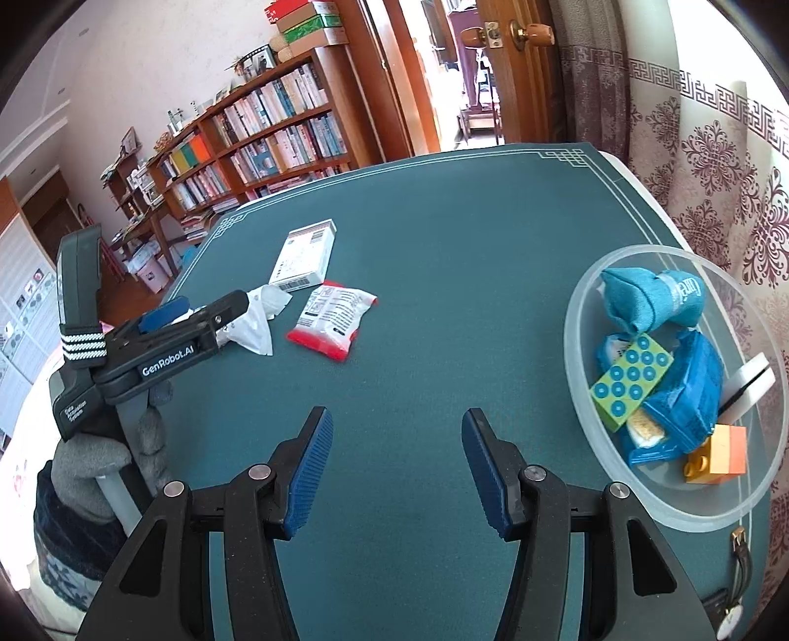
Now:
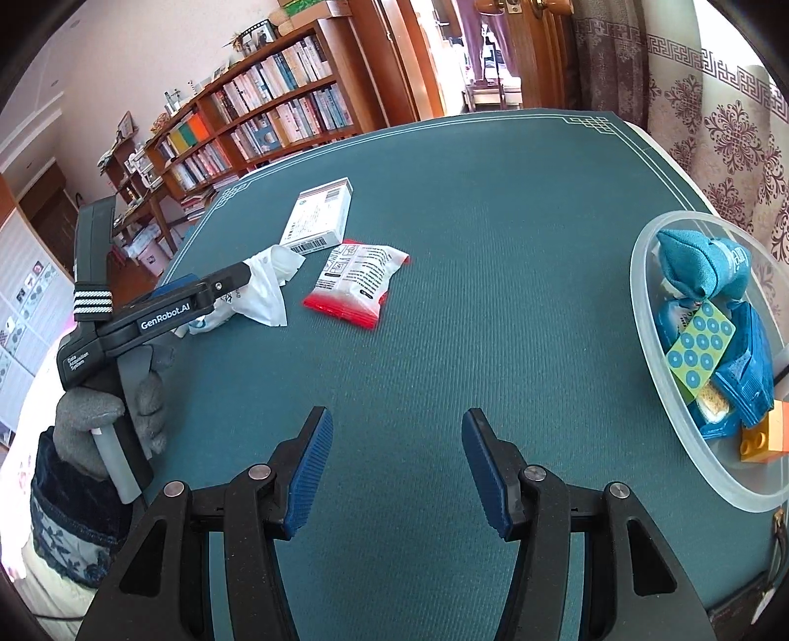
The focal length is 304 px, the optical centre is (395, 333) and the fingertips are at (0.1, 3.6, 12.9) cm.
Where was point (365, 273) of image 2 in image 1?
[338, 314]
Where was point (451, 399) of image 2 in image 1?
[412, 423]
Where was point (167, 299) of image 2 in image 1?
[170, 342]
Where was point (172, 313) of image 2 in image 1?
[175, 357]
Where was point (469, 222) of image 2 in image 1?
[438, 264]
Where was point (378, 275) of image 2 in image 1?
[349, 315]
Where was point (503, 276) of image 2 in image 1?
[462, 316]
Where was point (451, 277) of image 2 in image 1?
[415, 316]
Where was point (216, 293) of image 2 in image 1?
[216, 326]
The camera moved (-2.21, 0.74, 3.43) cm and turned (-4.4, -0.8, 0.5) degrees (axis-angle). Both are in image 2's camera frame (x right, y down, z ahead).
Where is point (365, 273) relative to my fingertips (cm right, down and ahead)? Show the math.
In image 1: (338, 314)
Lens distortion: too large to triangulate
Depth by eye ≈ 20.7 cm
Right of the camera = (x − centre x) × depth ÷ focal length = (365 − 395) × 20.7 ÷ 304 = -2.0 cm
Down from the camera = (y − centre y) × depth ÷ focal length = (273 − 333) × 20.7 ÷ 304 = -4.1 cm
From the fingertips = (right, down, depth) − fingertips = (-2.0, -4.1, 20.7) − (0.1, 3.6, 12.9) = (-2.1, -7.7, 7.8) cm
Would the fingertips close on that exact spot? no
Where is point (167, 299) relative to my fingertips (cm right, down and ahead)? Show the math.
In image 1: (170, 342)
Lens distortion: too large to triangulate
Depth by eye ≈ 14.6 cm
Right of the camera ≈ -13.9 cm
Down from the camera ≈ -2.1 cm
From the fingertips = (right, down, depth) − fingertips = (-13.9, -2.1, 14.6) − (0.1, 3.6, 12.9) = (-14.0, -5.7, 1.7) cm
Would the fingertips close on that exact spot? no
